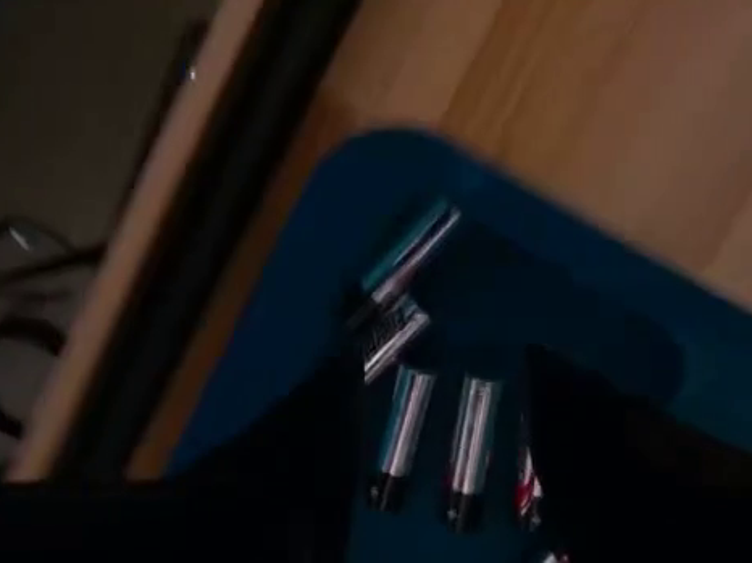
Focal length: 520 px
Query: How far away along the pointing direction is the black-and-copper battery at (415, 383) from the gripper fingertips in centimeters? Number only.
Result: 4.5
Query: How far away along the pointing direction is the silver battery at (404, 321) from the gripper fingertips in centimeters? Number only.
Result: 5.2
Query: In the gripper frame, what is the left/right and up/down move toward the black-and-copper battery at (415, 383) in centimeters? Number only. Count left and down as positive.
Result: [0.4, 3.1]
Query: How far do I shift left or right to line up with the silver battery at (404, 321) in centimeters? Number only. Use signs: + is left.
Result: 0.8
